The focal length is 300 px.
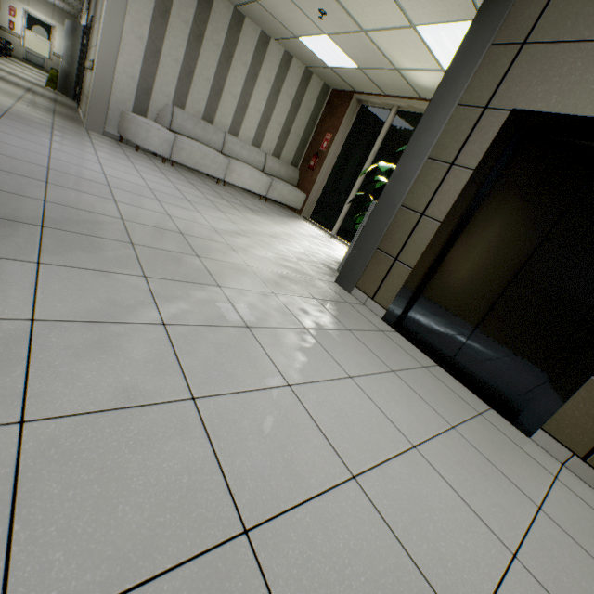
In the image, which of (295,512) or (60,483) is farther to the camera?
(295,512)

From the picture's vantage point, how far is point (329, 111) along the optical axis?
801 centimetres

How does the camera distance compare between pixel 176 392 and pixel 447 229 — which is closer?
pixel 176 392

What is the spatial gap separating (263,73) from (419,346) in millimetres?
7286

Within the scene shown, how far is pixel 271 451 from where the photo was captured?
1117 mm

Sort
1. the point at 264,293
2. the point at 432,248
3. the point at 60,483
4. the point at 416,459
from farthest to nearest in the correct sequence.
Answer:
the point at 432,248 → the point at 264,293 → the point at 416,459 → the point at 60,483

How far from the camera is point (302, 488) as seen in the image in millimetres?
1037

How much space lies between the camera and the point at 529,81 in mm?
2393

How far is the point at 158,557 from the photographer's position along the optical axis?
28.2 inches

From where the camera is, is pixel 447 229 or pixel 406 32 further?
pixel 406 32

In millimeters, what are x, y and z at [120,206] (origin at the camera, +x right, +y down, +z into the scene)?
(-1643, -841, 2760)

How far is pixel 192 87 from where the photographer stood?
638 centimetres

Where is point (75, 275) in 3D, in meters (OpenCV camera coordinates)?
(-1.16, -0.11, 1.55)

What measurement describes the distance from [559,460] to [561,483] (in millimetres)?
290

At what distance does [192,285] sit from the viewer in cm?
201

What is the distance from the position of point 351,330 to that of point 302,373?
3.20 feet

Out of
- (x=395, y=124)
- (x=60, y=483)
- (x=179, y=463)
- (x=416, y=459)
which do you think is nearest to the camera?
(x=60, y=483)

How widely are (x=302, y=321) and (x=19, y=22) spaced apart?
81.1ft

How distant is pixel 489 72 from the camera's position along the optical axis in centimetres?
262

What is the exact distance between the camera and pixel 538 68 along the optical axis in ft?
7.73

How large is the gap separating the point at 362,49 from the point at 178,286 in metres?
5.79

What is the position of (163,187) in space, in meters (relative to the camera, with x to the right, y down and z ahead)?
(-1.91, -1.57, 4.25)

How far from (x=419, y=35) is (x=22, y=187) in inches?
202
